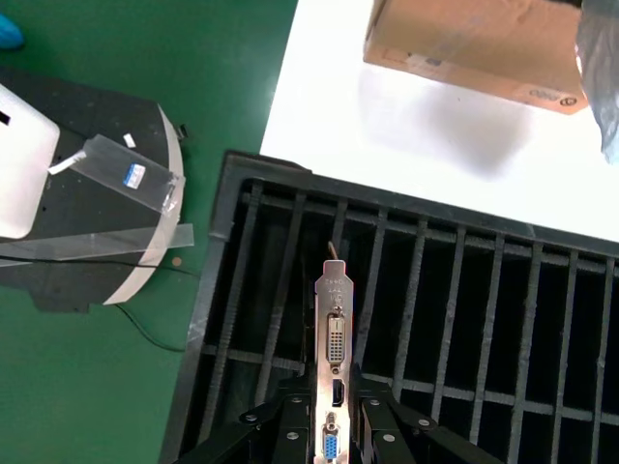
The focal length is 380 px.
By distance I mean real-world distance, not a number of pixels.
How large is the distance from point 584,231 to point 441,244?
291mm

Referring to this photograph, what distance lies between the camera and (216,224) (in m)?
0.31

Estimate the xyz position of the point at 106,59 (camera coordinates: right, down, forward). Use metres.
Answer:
(-0.623, -0.533, 1.141)

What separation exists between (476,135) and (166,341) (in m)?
0.96

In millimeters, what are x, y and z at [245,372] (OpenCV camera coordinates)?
(-74, 154, 421)

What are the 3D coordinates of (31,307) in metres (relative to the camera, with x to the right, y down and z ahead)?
(-0.786, 0.206, 1.052)

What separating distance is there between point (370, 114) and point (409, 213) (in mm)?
214

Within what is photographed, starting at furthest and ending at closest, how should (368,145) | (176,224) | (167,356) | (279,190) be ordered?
1. (167,356)
2. (176,224)
3. (368,145)
4. (279,190)

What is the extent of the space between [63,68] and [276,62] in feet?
2.10

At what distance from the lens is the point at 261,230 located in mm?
413

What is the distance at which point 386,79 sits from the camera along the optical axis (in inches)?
20.20

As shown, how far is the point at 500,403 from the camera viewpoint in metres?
0.35

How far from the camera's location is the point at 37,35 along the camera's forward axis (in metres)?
1.13

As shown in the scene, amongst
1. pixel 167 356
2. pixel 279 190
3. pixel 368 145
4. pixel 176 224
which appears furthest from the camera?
pixel 167 356

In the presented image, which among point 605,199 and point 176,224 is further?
point 176,224

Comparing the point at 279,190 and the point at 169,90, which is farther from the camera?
the point at 169,90

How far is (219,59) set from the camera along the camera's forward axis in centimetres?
117.8

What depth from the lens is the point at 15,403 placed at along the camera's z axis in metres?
1.02

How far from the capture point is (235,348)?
0.34 metres

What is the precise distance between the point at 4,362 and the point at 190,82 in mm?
954

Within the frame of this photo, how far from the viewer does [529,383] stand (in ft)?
1.23

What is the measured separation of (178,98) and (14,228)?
0.58 meters

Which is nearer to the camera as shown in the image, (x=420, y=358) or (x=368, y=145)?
(x=420, y=358)
